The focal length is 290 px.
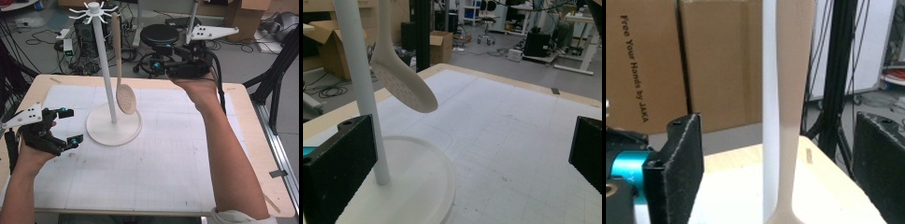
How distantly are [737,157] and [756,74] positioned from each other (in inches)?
55.75

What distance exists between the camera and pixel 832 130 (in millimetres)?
1592

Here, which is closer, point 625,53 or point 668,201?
point 668,201

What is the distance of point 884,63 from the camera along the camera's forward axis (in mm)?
2878

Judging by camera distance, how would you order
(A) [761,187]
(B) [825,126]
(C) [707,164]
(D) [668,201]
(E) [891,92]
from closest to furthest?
(D) [668,201] < (A) [761,187] < (C) [707,164] < (B) [825,126] < (E) [891,92]

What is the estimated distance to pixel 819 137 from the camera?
5.423 feet

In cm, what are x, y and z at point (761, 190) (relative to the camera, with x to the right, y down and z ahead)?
(1.2, 16.4, 58.7)

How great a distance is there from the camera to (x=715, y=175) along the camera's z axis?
2.073ft

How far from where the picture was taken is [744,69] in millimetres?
2017

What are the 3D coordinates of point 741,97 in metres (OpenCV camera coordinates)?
(-0.102, -0.104, 2.093)

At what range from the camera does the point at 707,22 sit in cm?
179.6

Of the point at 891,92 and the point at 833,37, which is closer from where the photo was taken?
the point at 833,37

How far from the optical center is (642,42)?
176.1 centimetres

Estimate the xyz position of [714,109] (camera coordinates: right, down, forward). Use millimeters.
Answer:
(-298, -18, 2054)

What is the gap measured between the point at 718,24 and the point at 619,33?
59.3cm

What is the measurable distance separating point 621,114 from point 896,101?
2.294 m

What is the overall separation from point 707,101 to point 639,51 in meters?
0.545

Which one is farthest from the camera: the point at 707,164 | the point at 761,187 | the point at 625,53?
the point at 625,53

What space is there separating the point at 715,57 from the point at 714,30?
6.64 inches

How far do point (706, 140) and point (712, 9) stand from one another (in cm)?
87.3

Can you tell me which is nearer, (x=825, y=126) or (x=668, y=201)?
(x=668, y=201)

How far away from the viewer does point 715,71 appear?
194.1 cm

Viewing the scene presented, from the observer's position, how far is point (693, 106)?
1998mm
